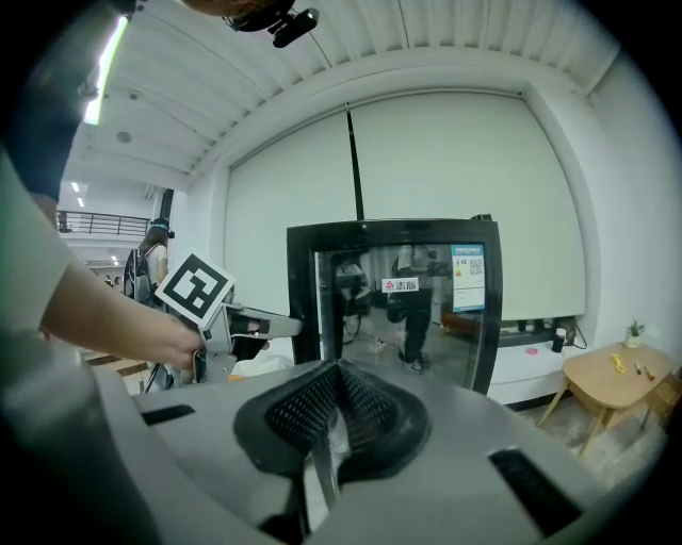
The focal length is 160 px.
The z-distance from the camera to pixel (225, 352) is one hundred fifty millimetres.
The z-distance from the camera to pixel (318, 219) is one thousand two hundred twenty-four millimetres.
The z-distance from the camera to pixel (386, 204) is one thousand forty-three millimetres.
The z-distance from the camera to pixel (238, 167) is one thousand five hundred ninety-four millimetres.
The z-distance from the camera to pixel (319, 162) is one thousand one hundred ninety-five millimetres.
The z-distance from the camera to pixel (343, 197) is one thousand one hundred thirty-nine millimetres.
